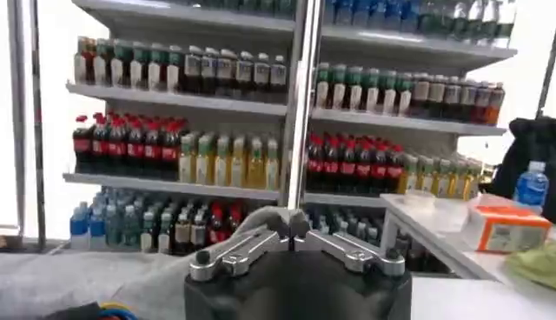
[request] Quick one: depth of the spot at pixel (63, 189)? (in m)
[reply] That's 1.839 meters.
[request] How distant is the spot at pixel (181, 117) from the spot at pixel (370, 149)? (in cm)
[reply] The distance is about 94.6 centimeters.
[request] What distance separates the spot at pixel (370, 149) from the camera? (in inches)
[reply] Its depth is about 50.0 inches.
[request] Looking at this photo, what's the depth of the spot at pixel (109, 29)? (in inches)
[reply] Estimated at 55.6 inches.
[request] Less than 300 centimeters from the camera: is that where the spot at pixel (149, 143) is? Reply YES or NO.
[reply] YES
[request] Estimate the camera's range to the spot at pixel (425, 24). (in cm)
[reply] It's 123.3 centimeters away.
